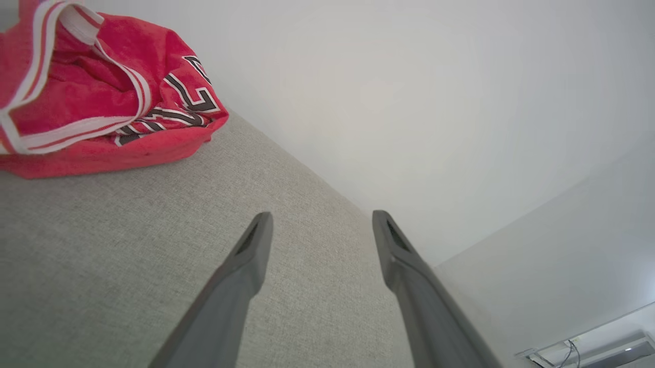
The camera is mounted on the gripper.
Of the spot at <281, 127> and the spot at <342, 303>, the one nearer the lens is the spot at <342, 303>.
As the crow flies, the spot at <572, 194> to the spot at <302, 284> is 799 millimeters.
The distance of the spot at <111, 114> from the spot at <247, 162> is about 151 millimeters.
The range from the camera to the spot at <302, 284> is 244 millimeters.
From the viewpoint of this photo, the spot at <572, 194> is 646 millimeters away.
